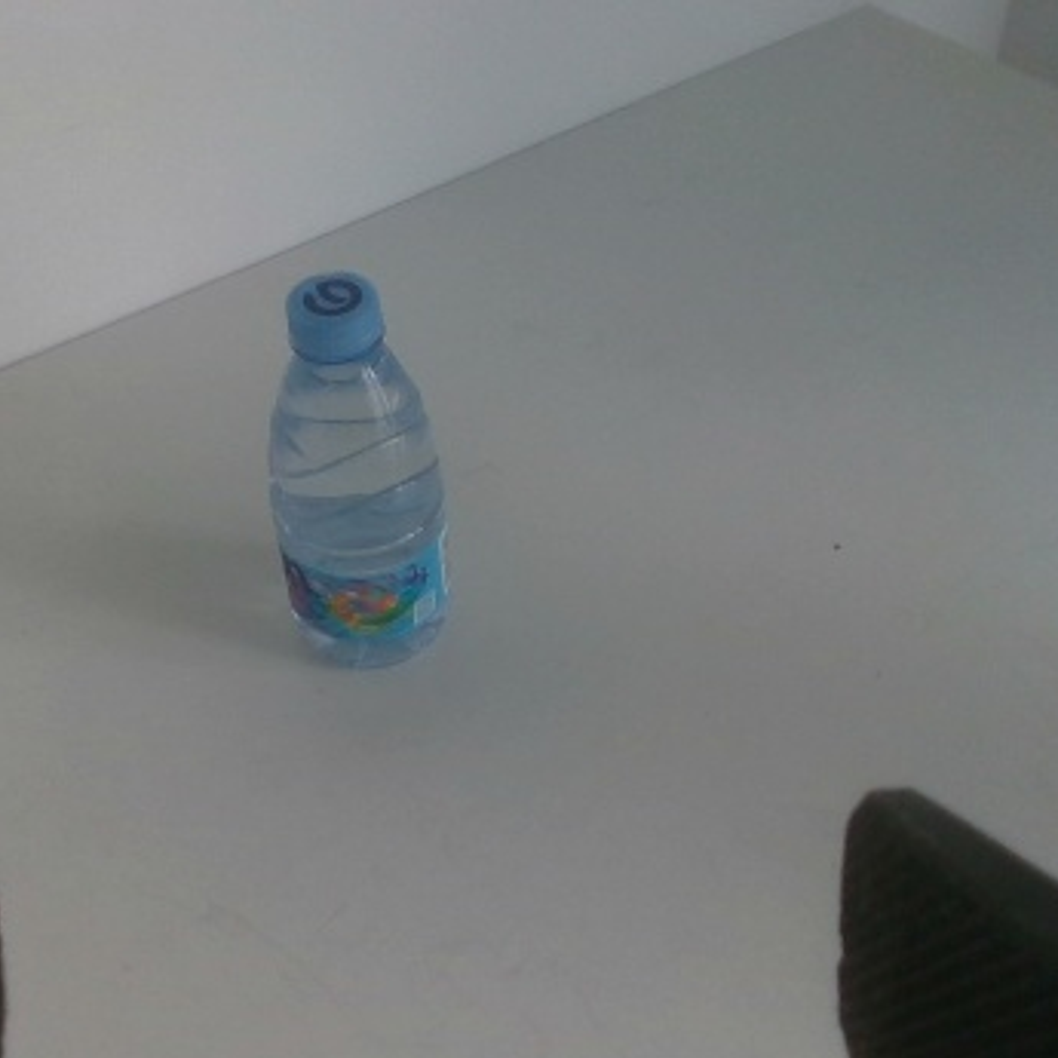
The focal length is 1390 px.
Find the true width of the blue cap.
Around 3 centimeters, I'd say.
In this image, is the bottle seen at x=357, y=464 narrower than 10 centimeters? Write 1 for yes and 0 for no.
1
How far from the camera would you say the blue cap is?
44 centimeters from the camera.
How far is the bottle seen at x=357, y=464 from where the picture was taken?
It's roughly 48 centimeters from the lens.
